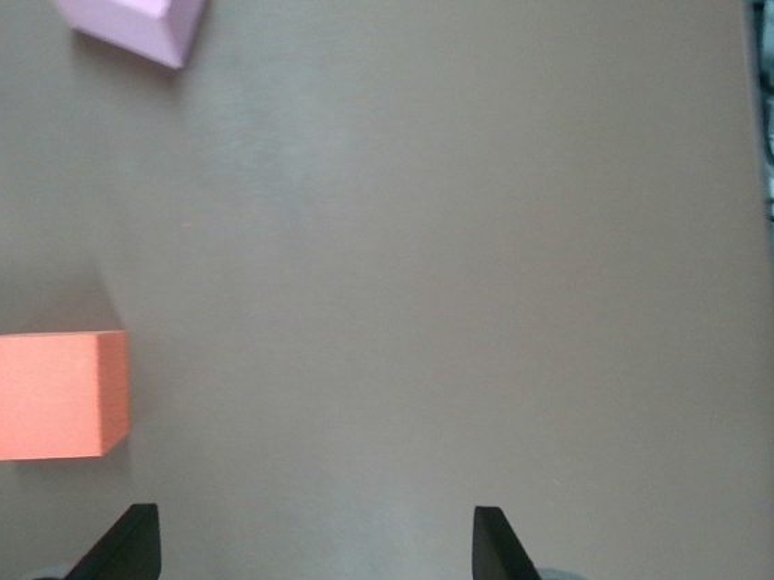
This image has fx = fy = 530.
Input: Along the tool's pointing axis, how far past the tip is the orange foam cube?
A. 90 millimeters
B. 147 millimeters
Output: A
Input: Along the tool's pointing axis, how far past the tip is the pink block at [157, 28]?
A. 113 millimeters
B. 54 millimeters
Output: A
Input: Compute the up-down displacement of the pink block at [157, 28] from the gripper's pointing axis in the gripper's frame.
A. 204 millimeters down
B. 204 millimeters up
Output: B
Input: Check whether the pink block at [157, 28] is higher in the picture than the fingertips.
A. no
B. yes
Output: B
